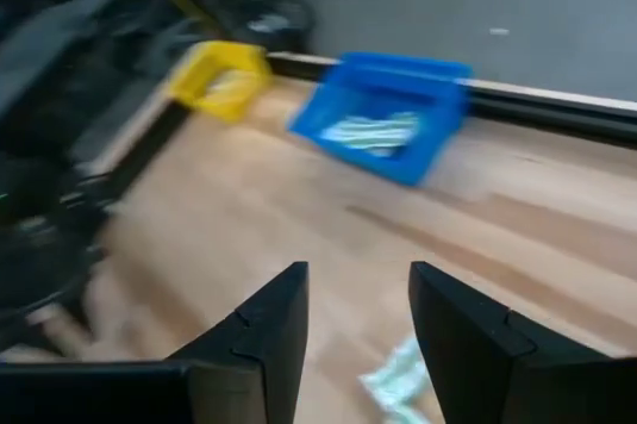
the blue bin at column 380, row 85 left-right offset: 4.7 centimeters right.
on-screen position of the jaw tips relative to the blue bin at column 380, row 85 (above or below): Below.
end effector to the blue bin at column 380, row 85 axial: 35.2 centimeters.
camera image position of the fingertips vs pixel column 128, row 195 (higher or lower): Lower.
